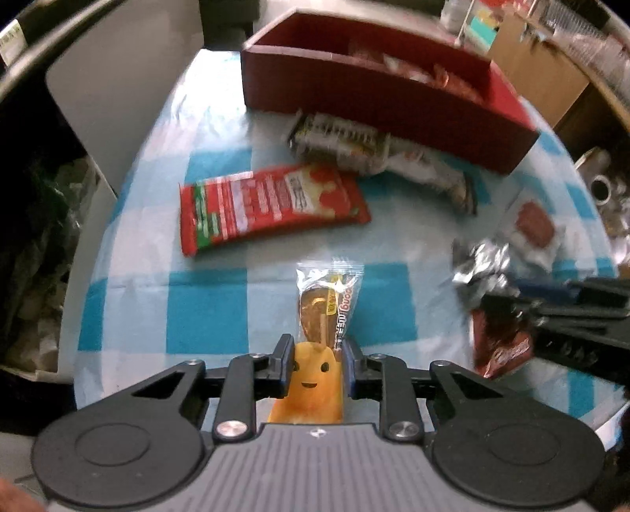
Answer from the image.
Measured from the camera, point x=87, y=274 is 25.3 centimetres away.
Between point x=244, y=166 and point x=366, y=364, the one that lies farther from the camera is point x=244, y=166.
The depth gap between point x=160, y=305 and the farther point x=499, y=103 is 8.6 centimetres.
